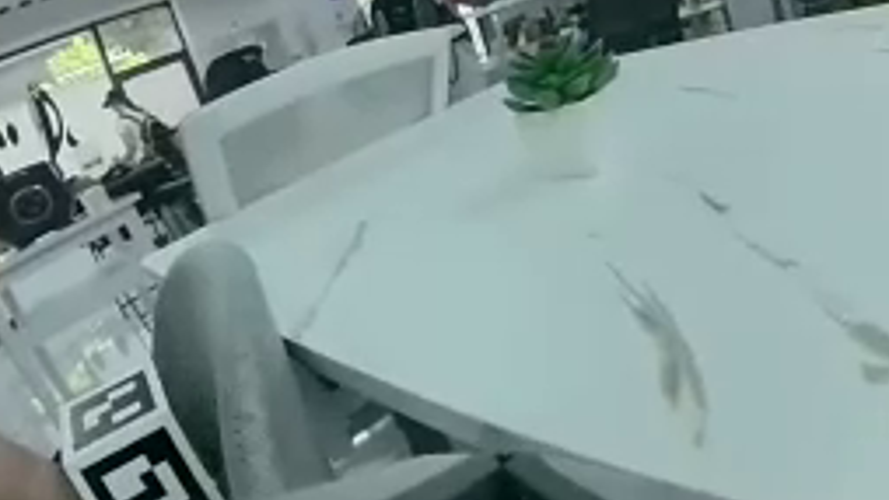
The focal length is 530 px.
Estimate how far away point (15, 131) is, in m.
4.155
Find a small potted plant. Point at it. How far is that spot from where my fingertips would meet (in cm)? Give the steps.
Where the fingertips would meet: pixel (477, 450), depth ≈ 10.7 cm
Small potted plant: pixel (558, 75), depth ≈ 29.7 cm
Ahead = object depth − fingertip depth = 29.7 − 10.7 = 19.0 cm
Right of the fingertips ≈ 3.4 cm
Down from the fingertips ≈ -12.5 cm
Total distance = √(ahead² + right² + down²) = √(19.0² + 3.4² + (-12.5)²) = 23.0 cm
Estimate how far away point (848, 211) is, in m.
0.178
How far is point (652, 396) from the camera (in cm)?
13.0
